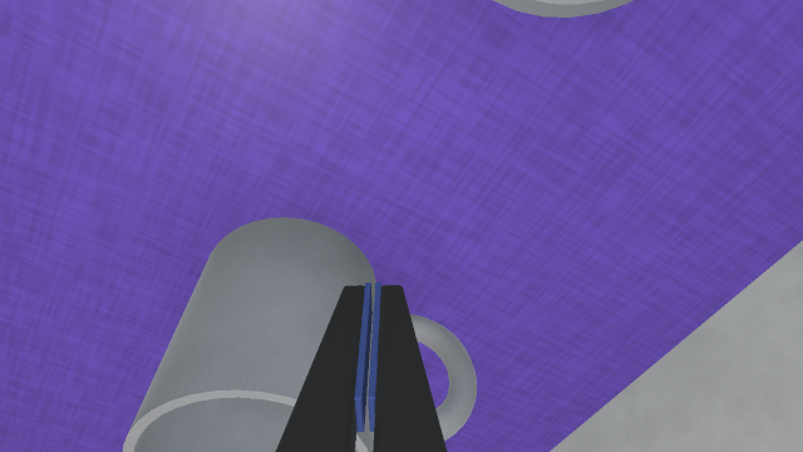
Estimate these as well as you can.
If I'm the end effector, what's the offset to the mug near [267, 343] from my fingertips? Reply in plain English. -> To get to the mug near [267, 343]: 3.2 centimeters left, 3.2 centimeters down and 2.0 centimeters forward.
The surface at [242, 180]: still ahead of the fingertips after they advance 10 centimeters in the direction they face? Write 1 for yes and 0 for no. -> 0
How much should the hand move in the plane normal to the approach direction to point right at the surface at [128, 134]? Tell me briefly. -> You'd go 9.1 centimeters left and 0.7 centimeters up.
Could you tell me how far to the left or right the surface at [242, 180] is from the fingers? Tell me briefly. -> Roughly 5.3 centimeters left.
